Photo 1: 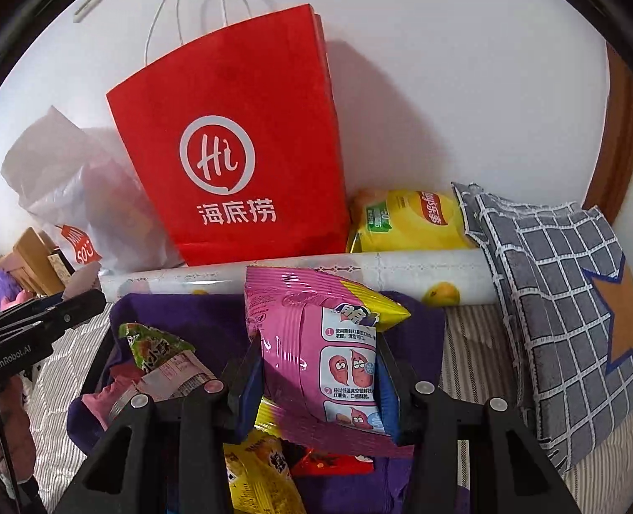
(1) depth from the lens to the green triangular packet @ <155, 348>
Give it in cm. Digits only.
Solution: 20.3
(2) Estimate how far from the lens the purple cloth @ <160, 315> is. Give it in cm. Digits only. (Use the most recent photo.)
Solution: 25.5
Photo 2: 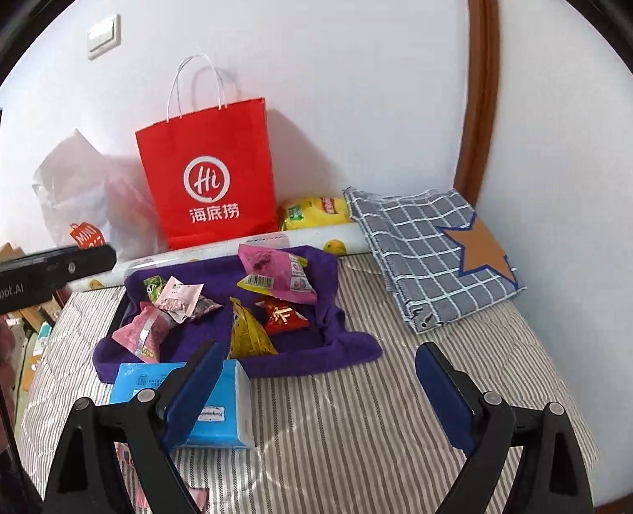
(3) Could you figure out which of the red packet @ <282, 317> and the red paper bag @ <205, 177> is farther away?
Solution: red paper bag
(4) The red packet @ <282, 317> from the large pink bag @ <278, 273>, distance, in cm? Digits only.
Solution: 5.6
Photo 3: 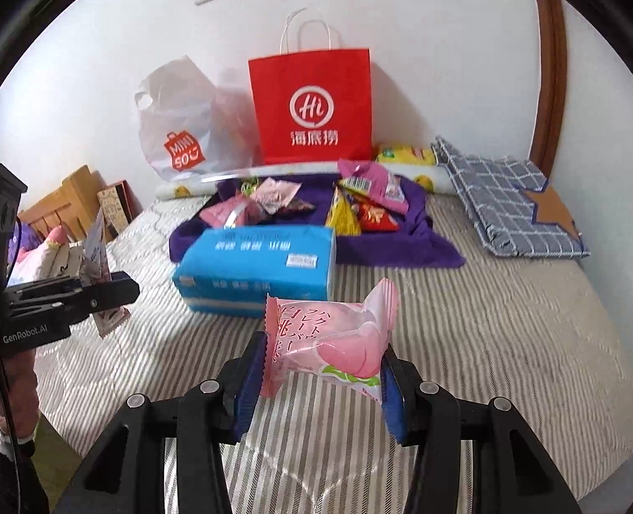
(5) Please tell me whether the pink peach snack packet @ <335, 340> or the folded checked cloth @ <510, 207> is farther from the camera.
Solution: folded checked cloth
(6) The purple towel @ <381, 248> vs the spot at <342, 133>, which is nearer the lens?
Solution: purple towel @ <381, 248>
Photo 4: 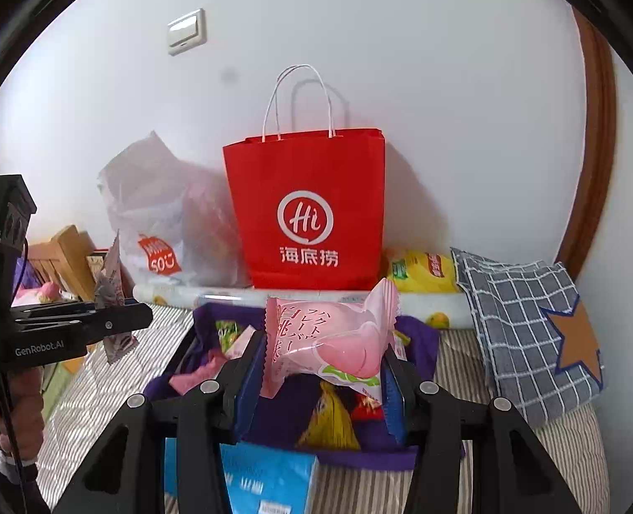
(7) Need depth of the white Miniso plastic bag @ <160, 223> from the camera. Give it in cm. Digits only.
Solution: 36.4
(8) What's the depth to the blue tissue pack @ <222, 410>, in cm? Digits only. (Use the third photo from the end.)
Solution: 18.3
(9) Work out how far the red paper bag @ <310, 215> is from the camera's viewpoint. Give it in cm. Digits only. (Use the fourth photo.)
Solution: 36.3
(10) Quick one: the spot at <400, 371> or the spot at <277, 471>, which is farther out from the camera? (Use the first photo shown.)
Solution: spot at <277, 471>
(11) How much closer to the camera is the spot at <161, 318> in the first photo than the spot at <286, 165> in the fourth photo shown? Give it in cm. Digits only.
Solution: 7.4
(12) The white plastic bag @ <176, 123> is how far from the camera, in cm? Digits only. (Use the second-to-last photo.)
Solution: 41.3
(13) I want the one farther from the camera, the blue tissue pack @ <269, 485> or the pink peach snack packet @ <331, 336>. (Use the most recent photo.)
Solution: blue tissue pack
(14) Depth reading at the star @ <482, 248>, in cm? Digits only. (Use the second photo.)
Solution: 40.4
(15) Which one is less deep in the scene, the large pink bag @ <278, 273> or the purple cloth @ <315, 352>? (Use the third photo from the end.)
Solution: purple cloth
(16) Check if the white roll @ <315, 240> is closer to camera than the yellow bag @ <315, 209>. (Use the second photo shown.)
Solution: yes
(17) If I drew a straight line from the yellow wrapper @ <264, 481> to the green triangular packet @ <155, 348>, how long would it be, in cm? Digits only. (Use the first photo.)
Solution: 16.6
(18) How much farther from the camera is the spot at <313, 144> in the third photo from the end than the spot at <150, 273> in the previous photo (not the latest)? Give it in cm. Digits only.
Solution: 17.0
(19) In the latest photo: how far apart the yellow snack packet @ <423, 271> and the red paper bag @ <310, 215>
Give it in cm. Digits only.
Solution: 21.7
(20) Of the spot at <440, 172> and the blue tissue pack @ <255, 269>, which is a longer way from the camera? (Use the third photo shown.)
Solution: spot at <440, 172>
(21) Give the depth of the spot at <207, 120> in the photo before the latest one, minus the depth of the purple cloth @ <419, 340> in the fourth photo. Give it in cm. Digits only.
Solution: 11.6
